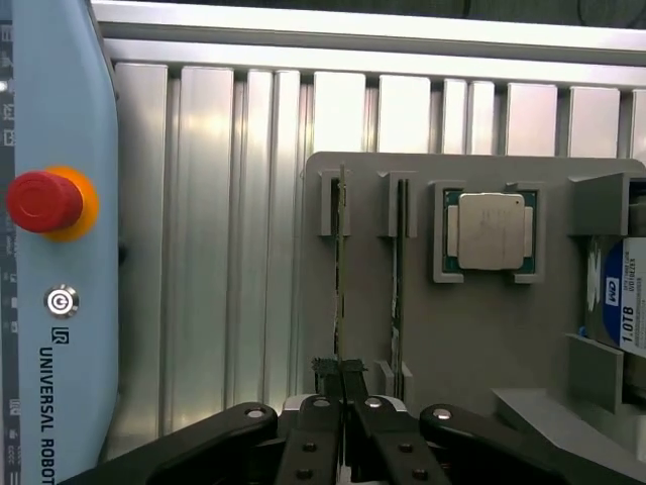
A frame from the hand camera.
**how far is it the point at [407, 118] to the hard drive located at [619, 297]
a. 0.075 m
b. 0.153 m
c. 0.313 m**
b. 0.153 m

**how far is it the teach pendant located at [55, 252] to the square silver processor located at [491, 232]
a. 0.448 m
b. 0.233 m**
b. 0.233 m

**how far is it the holder located at [465, 334] to the point at [71, 215]
a. 0.223 m
b. 0.401 m**
a. 0.223 m

**how far is it the point at [563, 221] to the point at [86, 131]
a. 0.073 m
b. 0.272 m
c. 0.038 m
d. 0.141 m**
b. 0.272 m

